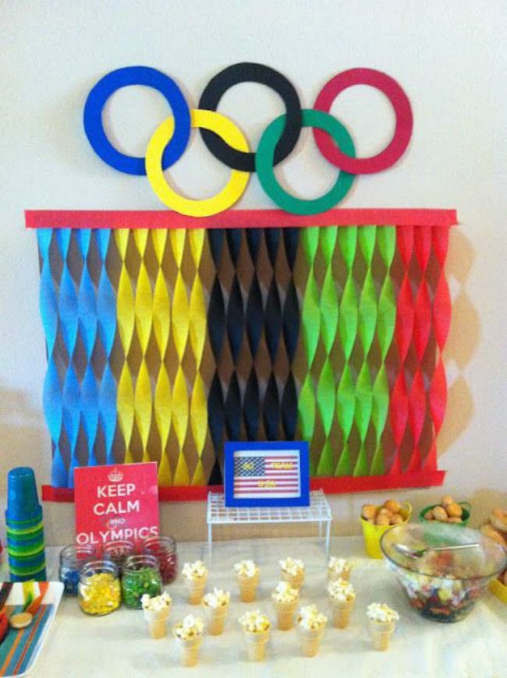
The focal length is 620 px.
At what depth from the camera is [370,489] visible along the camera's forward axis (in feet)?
4.76

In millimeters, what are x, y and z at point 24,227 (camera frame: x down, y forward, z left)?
(-240, 1336, 492)

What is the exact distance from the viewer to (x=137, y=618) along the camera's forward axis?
119 centimetres

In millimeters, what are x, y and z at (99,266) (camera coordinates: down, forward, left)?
(-158, 1358, 336)

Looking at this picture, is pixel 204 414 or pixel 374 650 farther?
pixel 204 414

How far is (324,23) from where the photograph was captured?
51.7 inches

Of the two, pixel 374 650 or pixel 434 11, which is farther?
pixel 434 11

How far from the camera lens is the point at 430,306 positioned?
141 centimetres

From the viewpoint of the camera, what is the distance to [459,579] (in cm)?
115

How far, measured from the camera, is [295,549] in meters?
1.43

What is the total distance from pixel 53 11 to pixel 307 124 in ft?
1.87

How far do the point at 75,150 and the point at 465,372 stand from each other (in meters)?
1.01

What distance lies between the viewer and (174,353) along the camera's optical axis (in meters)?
1.40

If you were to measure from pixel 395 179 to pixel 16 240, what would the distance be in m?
0.84

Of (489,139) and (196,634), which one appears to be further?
(489,139)

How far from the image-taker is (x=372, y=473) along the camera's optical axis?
4.75ft

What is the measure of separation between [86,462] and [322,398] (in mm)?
553

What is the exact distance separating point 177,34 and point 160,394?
77cm

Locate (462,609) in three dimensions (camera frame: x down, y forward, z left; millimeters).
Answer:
(509, 1168, -393)

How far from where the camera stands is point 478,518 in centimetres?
152

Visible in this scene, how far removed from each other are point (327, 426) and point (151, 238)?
57cm
